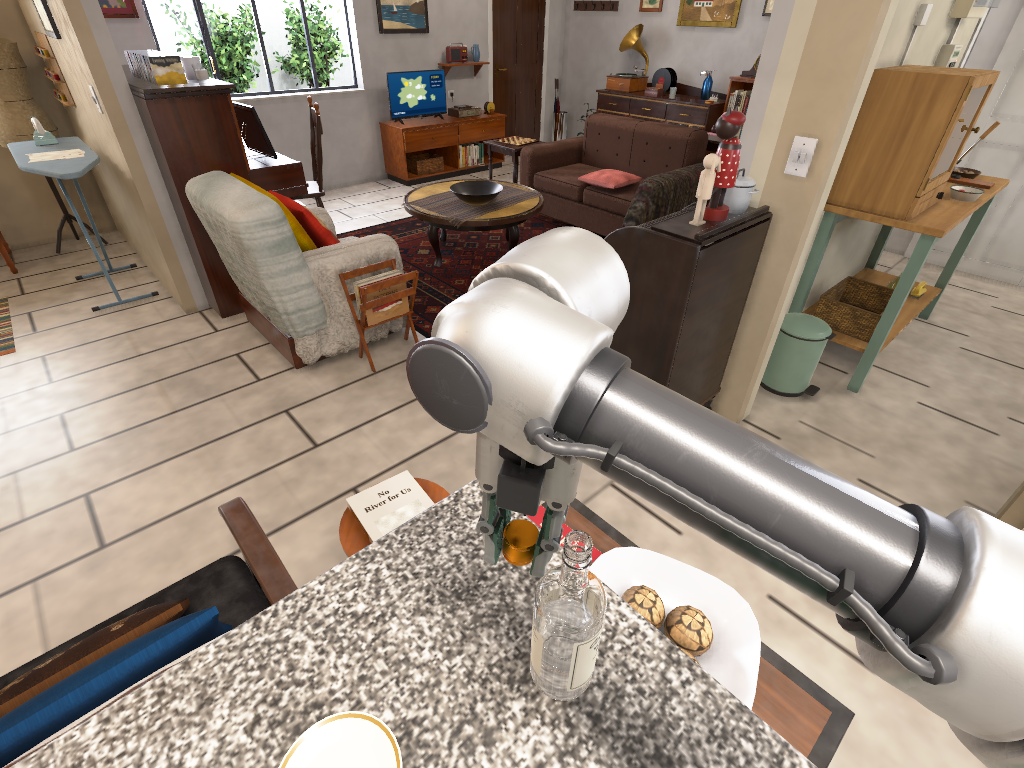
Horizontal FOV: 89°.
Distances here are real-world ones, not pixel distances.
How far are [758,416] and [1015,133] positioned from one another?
10.060 ft

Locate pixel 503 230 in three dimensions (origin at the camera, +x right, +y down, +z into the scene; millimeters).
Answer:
(-76, -1380, 4654)

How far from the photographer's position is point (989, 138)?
3636 mm

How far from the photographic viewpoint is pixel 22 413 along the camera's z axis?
8.186 ft

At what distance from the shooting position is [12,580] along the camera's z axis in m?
1.774

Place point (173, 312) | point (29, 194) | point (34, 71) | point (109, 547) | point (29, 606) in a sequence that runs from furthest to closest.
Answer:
point (29, 194) > point (34, 71) > point (173, 312) > point (109, 547) > point (29, 606)

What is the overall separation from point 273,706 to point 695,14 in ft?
22.611

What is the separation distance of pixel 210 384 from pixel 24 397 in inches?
34.54

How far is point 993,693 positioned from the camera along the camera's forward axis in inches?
7.01

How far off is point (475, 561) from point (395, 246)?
92.58 inches

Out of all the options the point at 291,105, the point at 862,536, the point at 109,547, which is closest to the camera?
the point at 862,536

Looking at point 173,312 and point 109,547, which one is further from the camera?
point 173,312

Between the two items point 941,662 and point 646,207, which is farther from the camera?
point 646,207

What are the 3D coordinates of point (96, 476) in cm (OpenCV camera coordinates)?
(-174.1, 38.8, 216.9)

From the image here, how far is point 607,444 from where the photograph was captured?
0.772 feet

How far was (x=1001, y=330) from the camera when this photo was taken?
3297 millimetres

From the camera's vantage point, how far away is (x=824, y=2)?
64.23 inches

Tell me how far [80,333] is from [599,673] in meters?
3.697

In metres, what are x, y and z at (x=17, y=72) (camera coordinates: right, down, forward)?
(-3.319, -2.091, 3.475)

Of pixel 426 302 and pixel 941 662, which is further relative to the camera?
pixel 426 302

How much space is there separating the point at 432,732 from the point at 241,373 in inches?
102.58

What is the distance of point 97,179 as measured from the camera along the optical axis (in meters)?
4.196

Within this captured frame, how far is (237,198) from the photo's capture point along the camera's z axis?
7.681 feet
